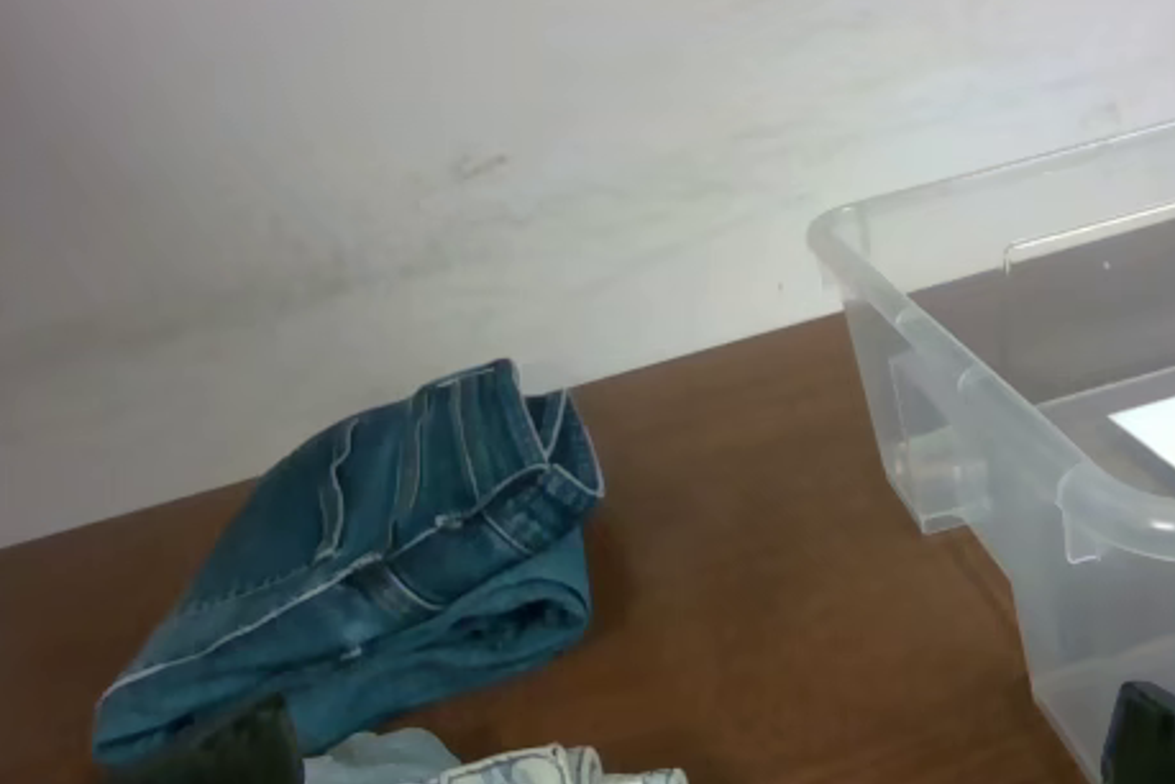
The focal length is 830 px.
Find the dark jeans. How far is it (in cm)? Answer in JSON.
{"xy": [390, 588], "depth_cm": 35.5}
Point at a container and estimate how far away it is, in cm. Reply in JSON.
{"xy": [1079, 283], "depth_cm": 41.6}
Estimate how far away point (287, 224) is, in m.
0.547
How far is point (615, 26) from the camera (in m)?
0.527
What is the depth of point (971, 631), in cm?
33.0
